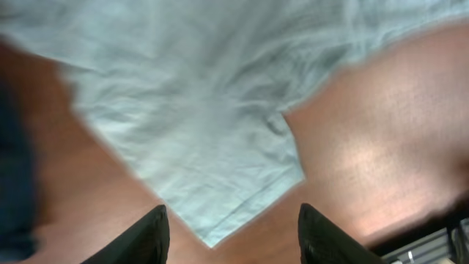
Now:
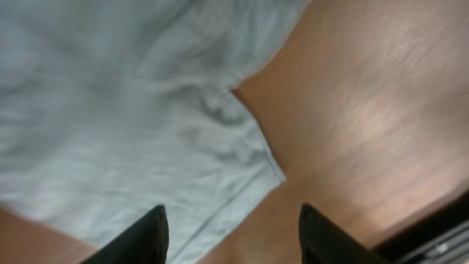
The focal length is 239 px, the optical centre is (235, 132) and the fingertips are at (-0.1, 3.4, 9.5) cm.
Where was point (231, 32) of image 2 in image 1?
[290, 79]
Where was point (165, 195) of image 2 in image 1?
[223, 176]
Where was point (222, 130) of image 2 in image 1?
[271, 136]
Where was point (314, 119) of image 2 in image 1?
[329, 140]
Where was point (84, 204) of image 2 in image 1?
[170, 173]
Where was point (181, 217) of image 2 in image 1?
[228, 195]
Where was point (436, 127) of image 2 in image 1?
[409, 159]
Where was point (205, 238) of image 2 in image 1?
[241, 215]
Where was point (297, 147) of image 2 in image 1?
[316, 157]
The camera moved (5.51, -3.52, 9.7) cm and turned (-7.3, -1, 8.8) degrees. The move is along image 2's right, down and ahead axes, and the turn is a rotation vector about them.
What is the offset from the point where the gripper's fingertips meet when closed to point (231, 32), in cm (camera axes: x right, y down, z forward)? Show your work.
Same point in image 1: (290, 79)
Lens distortion: small
Without the rotation = (290, 79) rotated by (7.3, 1, -8.8) degrees = (285, 37)
Parallax in x = 285 − 231 = 54 px
Pixels from centre = 285 − 235 = 50 px
Depth = (focal length × move right − pixels from centre × move ahead) / parallax = (239 × 5.51 − 50 × 9.7) / 54 = (1316.89 − 485) / 54 = 831.89 / 54 = 15.4 cm
Right of the camera = (x − centre x) × depth / focal length = (231 − 235) × 15.4 / 239 = -0.3 cm
Down from the camera = (y − centre y) × depth / focal length = (32 − 132) × 15.4 / 239 = -6.4 cm
Offset = (right, down, depth) − fingertips = (-0.3, -6.4, 15.4) − (-0.1, 3.4, 9.5) = (-0.2, -9.8, 5.9) cm
Between the fingers? no
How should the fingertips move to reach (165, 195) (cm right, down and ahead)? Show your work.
Same point in image 1: (223, 176)
Lens distortion: small
Without the rotation = (223, 176) rotated by (7.3, 1, -8.8) degrees = (232, 146)
Parallax in x = 232 − 165 = 67 px
Pixels from centre = 232 − 235 = -3 px
Depth = (focal length × move right − pixels from centre × move ahead) / parallax = (239 × 5.51 − (-3) × 9.7) / 67 = (1316.89 − (-29.1)) / 67 = 1345.99 / 67 = 20.1 cm
Right of the camera = (x − centre x) × depth / focal length = (165 − 235) × 20.1 / 239 = -5.9 cm
Down from the camera = (y − centre y) × depth / focal length = (195 − 132) × 20.1 / 239 = 5.3 cm
Offset = (right, down, depth) − fingertips = (-5.9, 5.3, 20.1) − (-0.1, 3.4, 9.5) = (-5.8, 1.9, 10.6) cm
Between the fingers? no
